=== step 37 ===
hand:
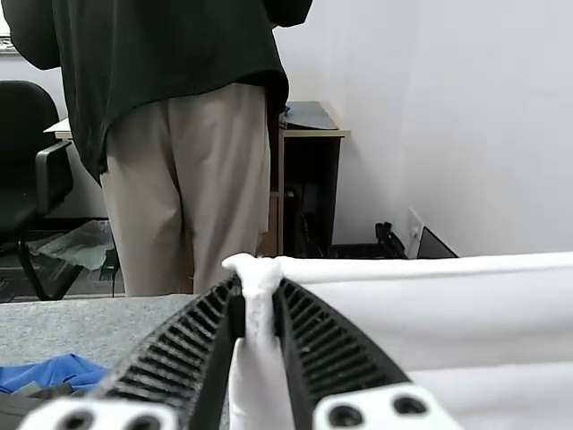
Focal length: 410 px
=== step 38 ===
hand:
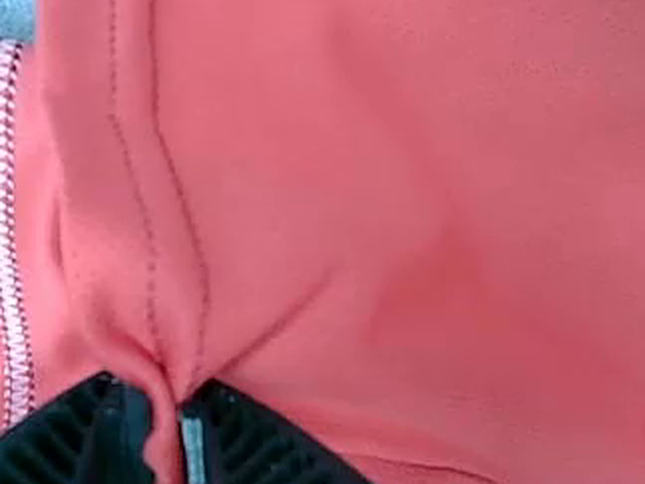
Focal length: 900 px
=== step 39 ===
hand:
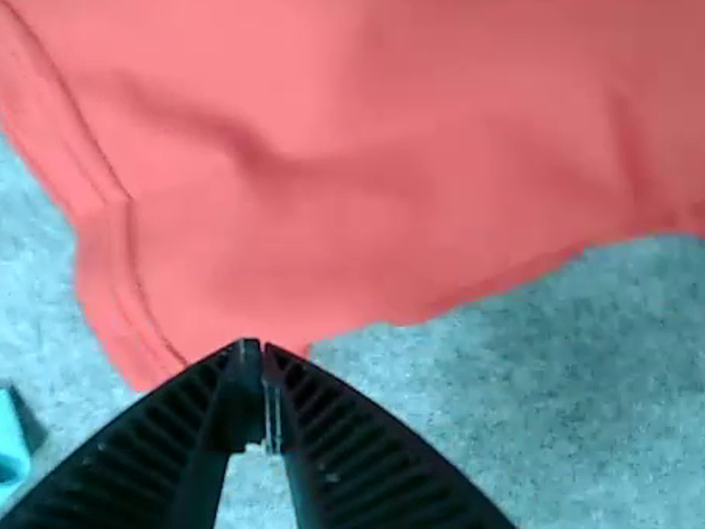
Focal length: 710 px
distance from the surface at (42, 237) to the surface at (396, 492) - 15cm
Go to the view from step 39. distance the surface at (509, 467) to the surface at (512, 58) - 13cm
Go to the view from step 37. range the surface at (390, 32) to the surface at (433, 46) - 21cm
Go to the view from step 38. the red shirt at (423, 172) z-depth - 16cm
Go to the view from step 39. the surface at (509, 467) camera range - 24cm
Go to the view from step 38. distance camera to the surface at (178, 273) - 15cm
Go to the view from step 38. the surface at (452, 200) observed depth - 17cm
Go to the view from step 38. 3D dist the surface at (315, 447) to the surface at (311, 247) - 5cm
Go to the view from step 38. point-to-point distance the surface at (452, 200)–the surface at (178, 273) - 5cm
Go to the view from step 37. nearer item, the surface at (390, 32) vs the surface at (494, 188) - The surface at (494, 188)
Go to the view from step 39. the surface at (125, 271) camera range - 20cm
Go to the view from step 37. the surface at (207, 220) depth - 88cm
